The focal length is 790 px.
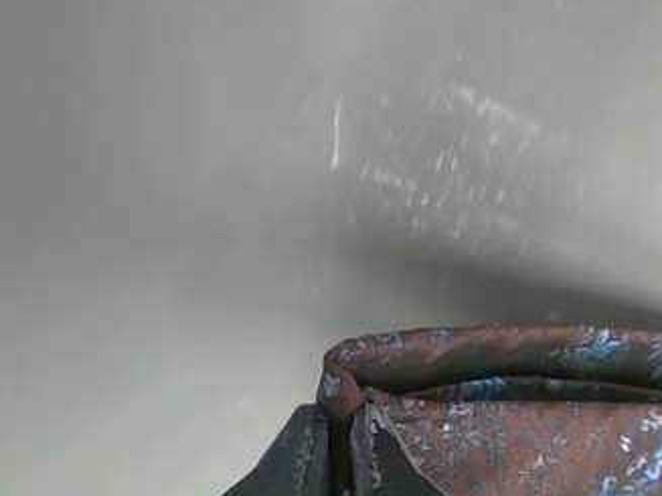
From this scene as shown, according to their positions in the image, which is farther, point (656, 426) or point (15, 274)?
point (656, 426)

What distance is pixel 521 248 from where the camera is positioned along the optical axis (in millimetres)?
197

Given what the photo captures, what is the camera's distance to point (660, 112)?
194 mm

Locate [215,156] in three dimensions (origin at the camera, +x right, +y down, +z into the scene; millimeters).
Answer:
(-25, -19, 173)

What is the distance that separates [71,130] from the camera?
0.165 m

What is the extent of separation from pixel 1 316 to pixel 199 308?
4.4cm

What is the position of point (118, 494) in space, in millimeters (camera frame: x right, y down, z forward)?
(-54, 62, 194)

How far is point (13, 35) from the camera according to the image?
0.157m

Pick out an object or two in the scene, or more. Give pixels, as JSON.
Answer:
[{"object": "tie", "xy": [650, 432]}]

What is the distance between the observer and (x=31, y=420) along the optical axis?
0.183 meters

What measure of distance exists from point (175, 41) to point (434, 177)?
65 mm

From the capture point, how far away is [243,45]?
0.550ft

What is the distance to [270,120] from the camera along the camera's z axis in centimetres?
17.4

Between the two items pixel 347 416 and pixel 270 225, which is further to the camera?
pixel 270 225

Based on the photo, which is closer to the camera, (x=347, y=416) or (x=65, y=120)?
(x=347, y=416)

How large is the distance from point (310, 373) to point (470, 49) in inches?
3.33

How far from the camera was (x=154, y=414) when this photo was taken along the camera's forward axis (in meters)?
0.190
